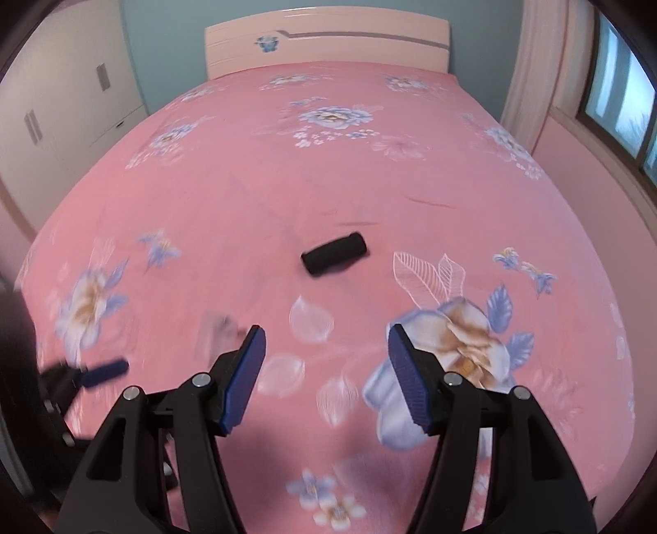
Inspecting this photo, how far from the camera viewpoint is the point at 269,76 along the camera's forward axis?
1.14 m

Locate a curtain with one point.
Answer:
[529, 73]

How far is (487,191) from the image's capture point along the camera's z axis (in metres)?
0.43

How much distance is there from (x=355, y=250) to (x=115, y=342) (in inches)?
15.12

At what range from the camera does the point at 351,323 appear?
11.25 inches

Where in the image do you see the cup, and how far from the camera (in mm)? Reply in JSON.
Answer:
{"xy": [217, 331], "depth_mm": 287}

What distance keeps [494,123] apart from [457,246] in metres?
0.80

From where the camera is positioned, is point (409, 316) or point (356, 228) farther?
point (356, 228)

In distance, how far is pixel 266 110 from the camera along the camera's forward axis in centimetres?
73.5

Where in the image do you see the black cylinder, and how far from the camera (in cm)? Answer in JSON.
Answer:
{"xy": [334, 254], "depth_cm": 32.5}

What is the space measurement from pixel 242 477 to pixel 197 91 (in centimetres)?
184.7

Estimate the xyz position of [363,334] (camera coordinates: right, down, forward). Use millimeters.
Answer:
(43, 74, 276)

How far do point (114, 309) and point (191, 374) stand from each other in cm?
19.8

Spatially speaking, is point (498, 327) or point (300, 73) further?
point (300, 73)

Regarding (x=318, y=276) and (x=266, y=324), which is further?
(x=318, y=276)

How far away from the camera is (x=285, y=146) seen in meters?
0.55

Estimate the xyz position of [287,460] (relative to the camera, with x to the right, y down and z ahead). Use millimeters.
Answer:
(-38, 191, 197)

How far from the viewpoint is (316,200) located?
41.8 cm

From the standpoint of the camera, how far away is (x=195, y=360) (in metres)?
0.26

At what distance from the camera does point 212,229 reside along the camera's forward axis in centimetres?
39.0
